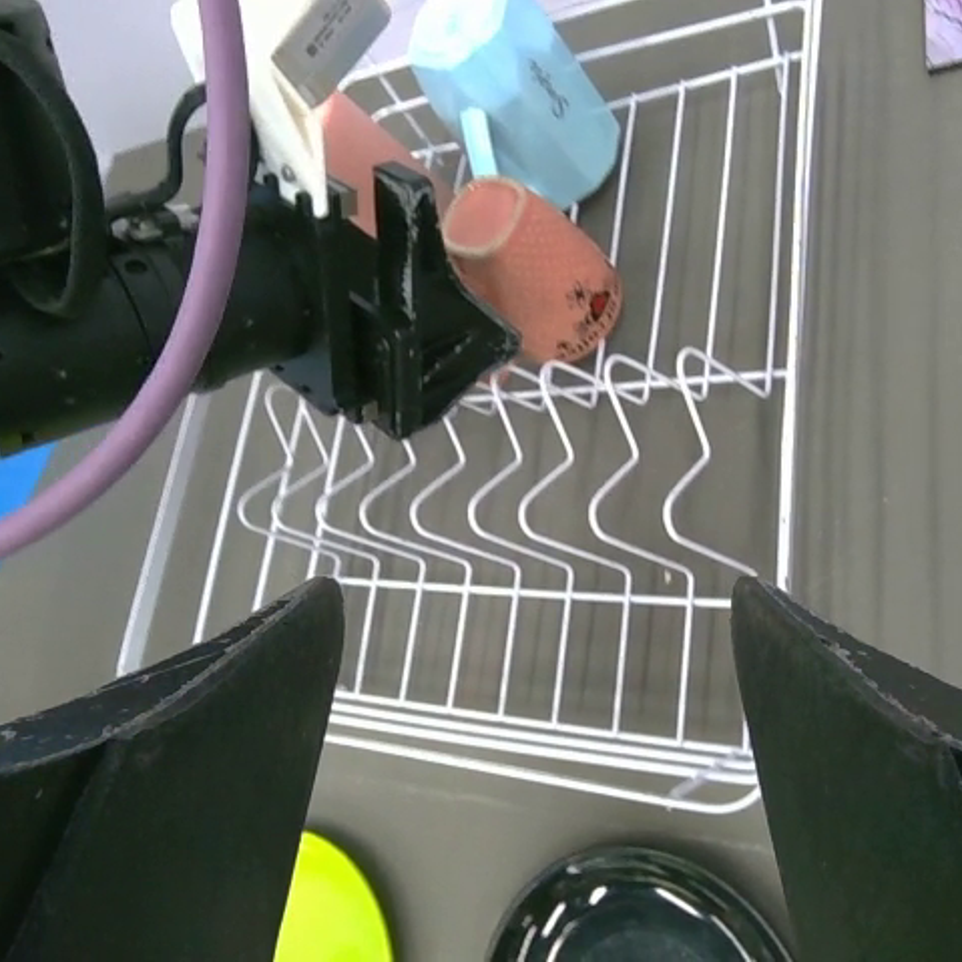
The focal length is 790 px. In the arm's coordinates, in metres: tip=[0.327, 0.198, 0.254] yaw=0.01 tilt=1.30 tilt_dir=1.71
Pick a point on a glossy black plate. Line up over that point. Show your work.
Glossy black plate: at (607, 902)
Going straight down, the gripper lands at: (776, 721)
Gap right in the picture ≈ -0.080 m
Gap up in the picture ≈ -0.074 m
Picture right, in the arm's axes = (cos(yaw), sin(yaw)) = (cos(0.01), sin(0.01)) = (1.000, 0.010)
Picture up, in the arm's axes = (-sin(yaw), cos(yaw)) = (-0.010, 1.000)
Move = gap right · picture right + gap up · picture up = -0.080 · (1.000, 0.010) + (-0.074) · (-0.010, 1.000) = (-0.079, -0.075) m
Goal = tip + move = (0.327, 0.198) + (-0.079, -0.075) = (0.248, 0.123) m
Distance to move = √((-0.079)² + (-0.075)²) = 0.109 m
Lined up to begin with (within 0.02 m)? 0.109 ≥ 0.02, so no
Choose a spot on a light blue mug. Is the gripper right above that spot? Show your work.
Light blue mug: at (497, 69)
Going straight down, the gripper lands at: (776, 721)
Gap right in the picture ≈ -0.078 m
Gap up in the picture ≈ 0.299 m
Picture right, in the arm's axes = (cos(yaw), sin(yaw)) = (cos(0.01), sin(0.01)) = (1.000, 0.010)
Picture up, in the arm's axes = (-sin(yaw), cos(yaw)) = (-0.010, 1.000)
Move = gap right · picture right + gap up · picture up = -0.078 · (1.000, 0.010) + 0.299 · (-0.010, 1.000) = (-0.081, 0.298) m
Goal = tip + move = (0.327, 0.198) + (-0.081, 0.298) = (0.246, 0.496) m
Distance to move = √((-0.081)² + 0.298²) = 0.309 m
Lined up (within 0.02 m)? 0.309 ≥ 0.02, so no
